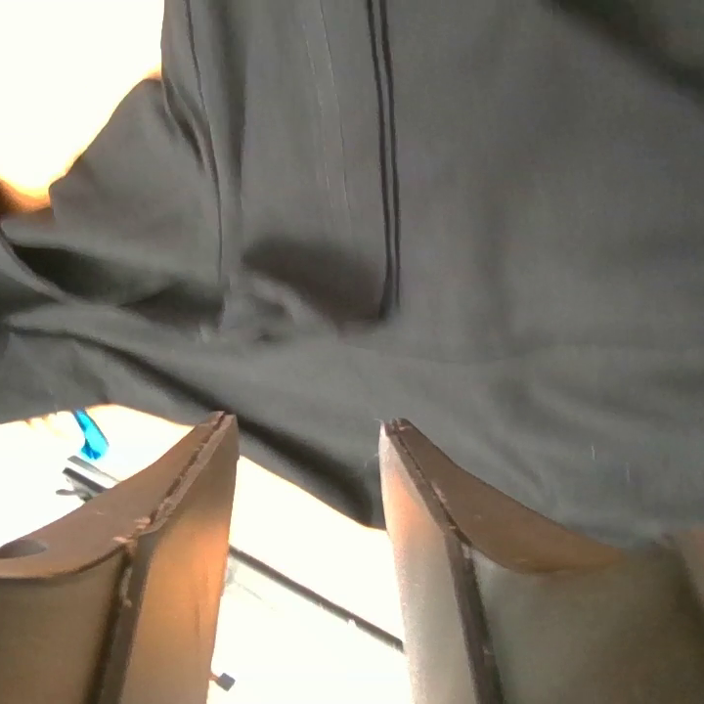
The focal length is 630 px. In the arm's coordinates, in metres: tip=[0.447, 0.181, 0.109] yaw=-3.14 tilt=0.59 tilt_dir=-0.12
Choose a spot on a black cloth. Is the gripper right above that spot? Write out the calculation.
Black cloth: at (539, 226)
Going straight down, the gripper lands at: (467, 226)
Error right in the picture: about 0.022 m
Error up in the picture: about 0.009 m
Picture right, in the arm's axes = (cos(yaw), sin(yaw)) = (cos(-3.14), sin(-3.14)) = (-1.000, -0.002)
Picture up, in the arm's axes = (-sin(yaw), cos(yaw)) = (0.002, -1.000)
Move = error right * picture right + error up * picture up = 0.022 * (-1.000, -0.002) + 0.009 * (0.002, -1.000) = (-0.022, -0.009) m
New position = tip + move = (0.447, 0.181) + (-0.022, -0.009) = (0.425, 0.172) m
Length of the move = sqrt((-0.022)^2 + (-0.009)^2) = 0.024 m
Lined up (within 0.02 m)? 0.024 >= 0.02, so no
